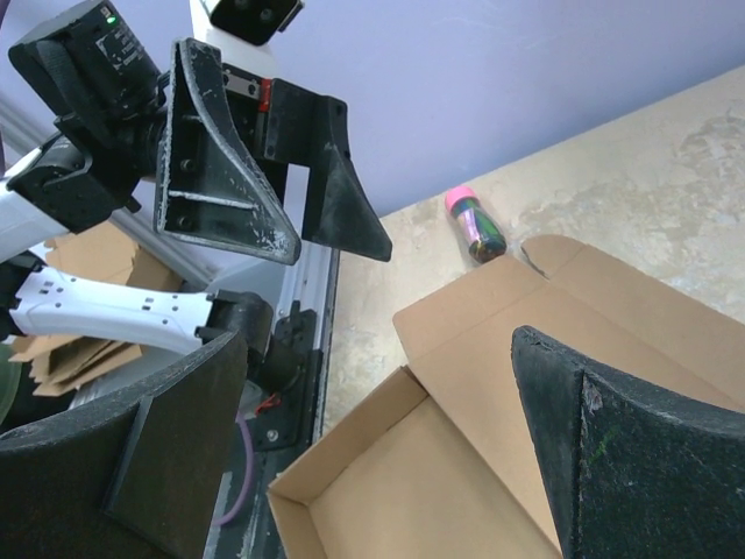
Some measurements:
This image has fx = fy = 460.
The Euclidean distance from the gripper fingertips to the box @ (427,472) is 33.9 centimetres.
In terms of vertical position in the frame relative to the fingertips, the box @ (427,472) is further down.
